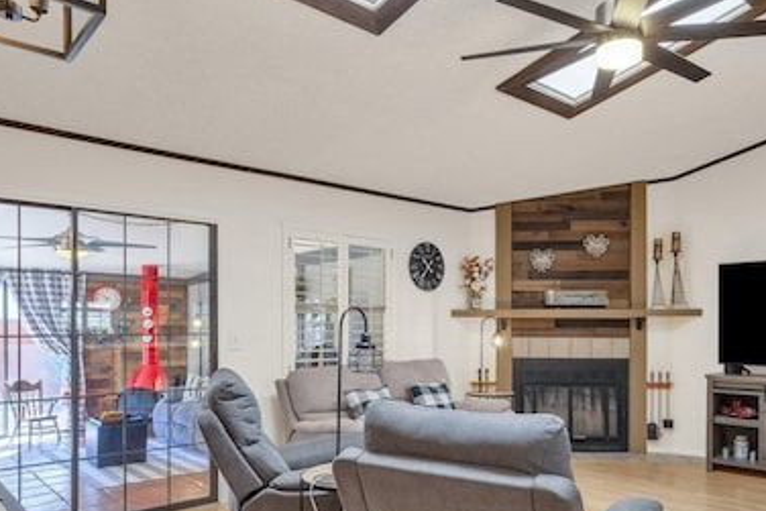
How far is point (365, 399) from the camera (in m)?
5.258
